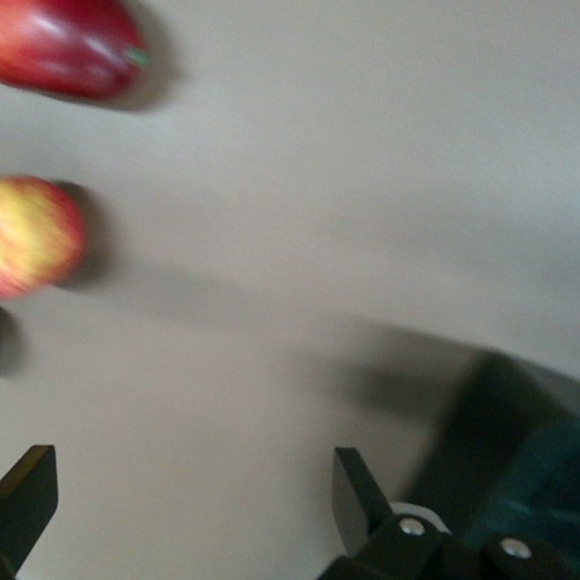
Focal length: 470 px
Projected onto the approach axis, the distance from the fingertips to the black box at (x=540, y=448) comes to 1.7 centimeters.
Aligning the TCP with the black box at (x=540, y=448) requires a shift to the right.
